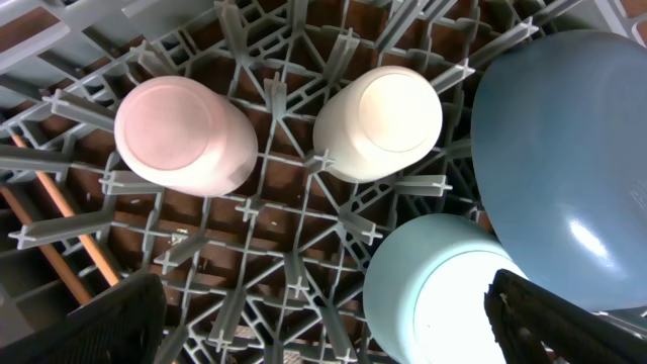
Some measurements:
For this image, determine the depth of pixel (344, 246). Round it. 27 centimetres
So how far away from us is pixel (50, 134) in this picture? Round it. 26 centimetres
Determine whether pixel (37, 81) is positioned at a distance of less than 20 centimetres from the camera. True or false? False
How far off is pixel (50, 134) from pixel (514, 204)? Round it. 34 centimetres
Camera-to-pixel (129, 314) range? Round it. 8 centimetres
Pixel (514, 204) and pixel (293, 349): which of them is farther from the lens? Pixel (293, 349)
